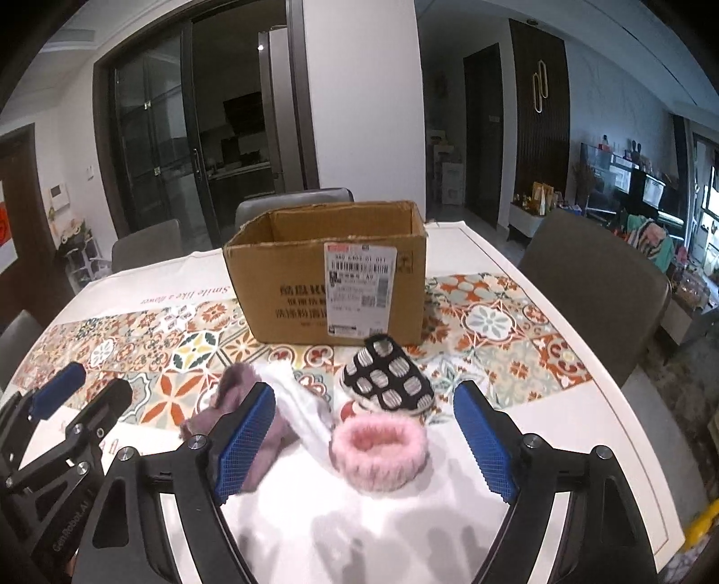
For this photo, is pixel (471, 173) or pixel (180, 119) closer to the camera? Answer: pixel (180, 119)
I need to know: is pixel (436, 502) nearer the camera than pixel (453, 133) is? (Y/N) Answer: Y
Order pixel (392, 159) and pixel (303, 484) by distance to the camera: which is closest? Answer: pixel (303, 484)
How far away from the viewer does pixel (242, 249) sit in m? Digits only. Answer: 0.278
